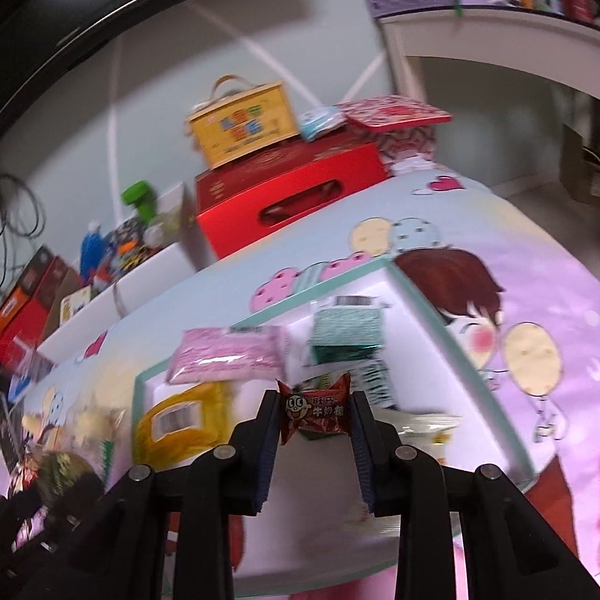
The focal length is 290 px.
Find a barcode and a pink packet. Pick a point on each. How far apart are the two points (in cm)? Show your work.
Barcode: at (343, 300), depth ~ 24.4 cm
Pink packet: at (209, 353), depth ~ 22.6 cm
Gap in the image plane ~ 12.0 cm
Depth gap = 24.4 - 22.6 = 1.8 cm
Distance = sqrt(gap in the image plane**2 + depth gap**2) = sqrt(12.0**2 + 1.8**2) = 12.1 cm
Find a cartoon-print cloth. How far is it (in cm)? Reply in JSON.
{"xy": [423, 214], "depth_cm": 31.1}
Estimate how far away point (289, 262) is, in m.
0.342
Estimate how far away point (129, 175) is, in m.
0.515
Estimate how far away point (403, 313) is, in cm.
25.2
